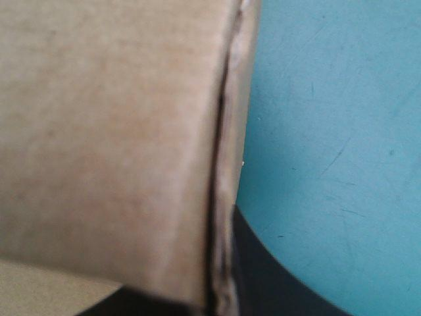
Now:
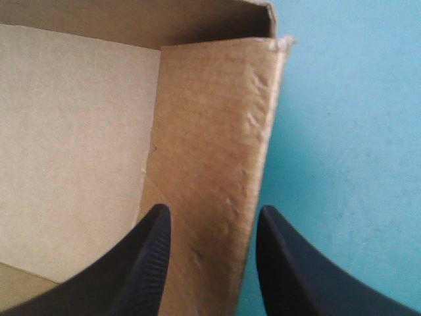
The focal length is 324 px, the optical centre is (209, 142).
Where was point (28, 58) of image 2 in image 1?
out of view
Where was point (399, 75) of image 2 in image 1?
out of view
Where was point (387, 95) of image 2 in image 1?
out of view
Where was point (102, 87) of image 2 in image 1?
out of view
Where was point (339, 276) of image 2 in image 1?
on the gripper
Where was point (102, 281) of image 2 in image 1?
on the gripper
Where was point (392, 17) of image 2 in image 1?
out of view
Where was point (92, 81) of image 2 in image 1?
out of view
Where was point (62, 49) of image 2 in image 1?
out of view
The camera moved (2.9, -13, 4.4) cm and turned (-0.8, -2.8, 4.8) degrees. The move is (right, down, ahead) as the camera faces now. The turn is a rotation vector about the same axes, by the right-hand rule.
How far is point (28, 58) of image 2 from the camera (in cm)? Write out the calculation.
Match in image 1: out of view, so can't triangulate
Depth ≈ 23.2 cm
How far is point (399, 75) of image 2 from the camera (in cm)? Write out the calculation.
Match in image 1: out of view, so can't triangulate
Depth ≈ 18.7 cm
